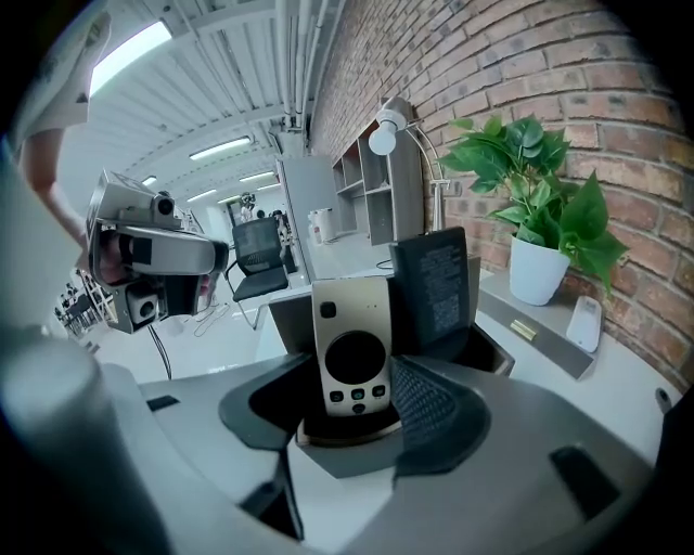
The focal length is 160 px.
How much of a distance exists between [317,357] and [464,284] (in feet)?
0.328

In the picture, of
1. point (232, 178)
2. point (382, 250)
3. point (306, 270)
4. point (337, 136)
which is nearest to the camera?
point (382, 250)

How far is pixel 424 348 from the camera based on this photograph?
0.312 feet

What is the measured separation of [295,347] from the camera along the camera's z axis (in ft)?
0.335

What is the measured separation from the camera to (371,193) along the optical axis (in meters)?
0.714

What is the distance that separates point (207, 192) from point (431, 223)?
17.011 ft

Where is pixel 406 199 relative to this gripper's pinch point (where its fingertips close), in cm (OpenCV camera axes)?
(20.3, -33.1, 44.5)

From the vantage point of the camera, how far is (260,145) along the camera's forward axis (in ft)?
9.803

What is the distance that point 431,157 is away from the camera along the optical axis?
47.1cm

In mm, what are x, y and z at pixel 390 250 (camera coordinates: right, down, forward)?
(22, -14, 90)

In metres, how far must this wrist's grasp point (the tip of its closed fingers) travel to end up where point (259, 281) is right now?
1.551

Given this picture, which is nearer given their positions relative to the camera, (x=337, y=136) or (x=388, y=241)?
(x=388, y=241)

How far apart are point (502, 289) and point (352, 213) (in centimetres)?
127.0

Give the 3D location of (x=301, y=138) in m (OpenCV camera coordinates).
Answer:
(-1.012, -2.813, 2.700)

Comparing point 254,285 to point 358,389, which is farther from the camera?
point 254,285

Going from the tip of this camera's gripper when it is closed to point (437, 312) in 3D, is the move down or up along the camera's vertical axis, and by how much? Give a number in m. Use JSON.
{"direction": "up", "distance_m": 0.032}

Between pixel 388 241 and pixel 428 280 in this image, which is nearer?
pixel 428 280

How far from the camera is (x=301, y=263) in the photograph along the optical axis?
179.7 centimetres

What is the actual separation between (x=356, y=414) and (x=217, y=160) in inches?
211.21

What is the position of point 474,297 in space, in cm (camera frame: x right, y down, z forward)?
(10.0, 1.7, 11.7)

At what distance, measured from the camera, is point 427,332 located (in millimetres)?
93

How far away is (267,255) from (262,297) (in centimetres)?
75.0

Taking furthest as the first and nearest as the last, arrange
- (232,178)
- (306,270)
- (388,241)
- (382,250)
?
(232,178) > (306,270) > (388,241) > (382,250)

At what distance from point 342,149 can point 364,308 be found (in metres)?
1.665

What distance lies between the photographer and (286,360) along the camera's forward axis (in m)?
0.079

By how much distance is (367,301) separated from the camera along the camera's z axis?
0.307ft

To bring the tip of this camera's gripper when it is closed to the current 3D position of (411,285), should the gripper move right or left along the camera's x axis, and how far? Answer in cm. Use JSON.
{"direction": "right", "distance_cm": 3.9}
